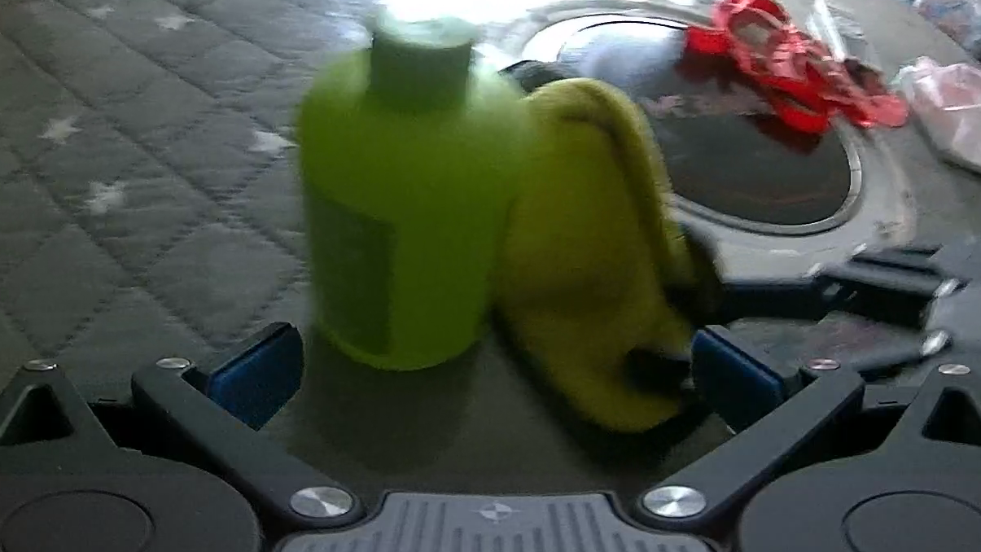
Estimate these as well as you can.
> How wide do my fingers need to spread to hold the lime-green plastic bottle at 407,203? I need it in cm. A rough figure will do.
roughly 6 cm
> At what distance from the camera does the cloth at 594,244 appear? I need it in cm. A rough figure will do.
roughly 22 cm
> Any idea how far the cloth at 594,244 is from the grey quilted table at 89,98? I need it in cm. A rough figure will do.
roughly 29 cm
